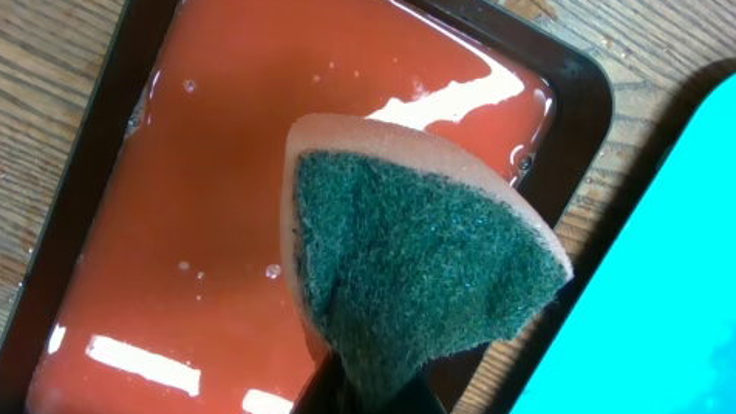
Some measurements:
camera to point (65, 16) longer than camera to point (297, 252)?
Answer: yep
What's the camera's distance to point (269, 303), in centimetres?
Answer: 24.3 centimetres
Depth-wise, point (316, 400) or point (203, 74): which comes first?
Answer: point (316, 400)
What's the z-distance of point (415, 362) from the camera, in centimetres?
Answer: 8.0 centimetres
